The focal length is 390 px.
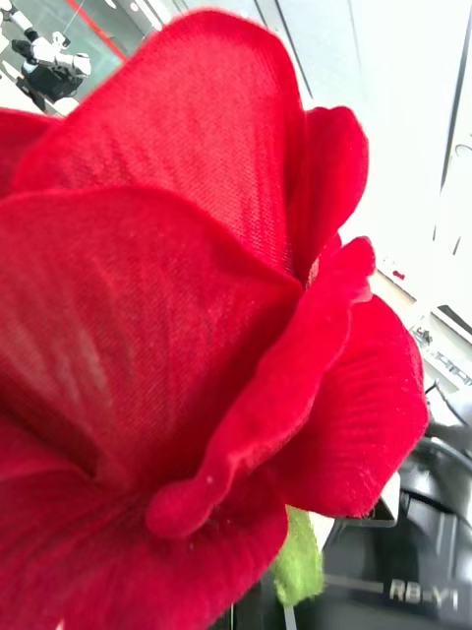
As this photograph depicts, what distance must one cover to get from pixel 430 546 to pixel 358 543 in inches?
1.36

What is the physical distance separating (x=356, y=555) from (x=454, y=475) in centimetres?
8.0

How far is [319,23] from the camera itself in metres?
3.422

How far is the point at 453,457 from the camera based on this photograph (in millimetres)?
237

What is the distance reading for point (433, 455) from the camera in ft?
0.789

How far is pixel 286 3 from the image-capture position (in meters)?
3.522

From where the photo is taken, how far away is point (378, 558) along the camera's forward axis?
18.8cm

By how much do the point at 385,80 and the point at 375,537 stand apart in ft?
13.350

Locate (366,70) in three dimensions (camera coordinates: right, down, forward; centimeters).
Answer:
(119.7, -221.7, 345.4)

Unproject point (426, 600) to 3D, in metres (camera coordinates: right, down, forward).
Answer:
(0.084, 0.125, 0.167)

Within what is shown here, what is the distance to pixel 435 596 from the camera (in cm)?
16.8

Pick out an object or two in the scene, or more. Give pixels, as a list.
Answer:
- rose bloom [177, 325]

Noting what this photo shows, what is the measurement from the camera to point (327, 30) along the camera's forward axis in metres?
3.408

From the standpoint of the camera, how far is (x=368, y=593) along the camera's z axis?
0.175 metres
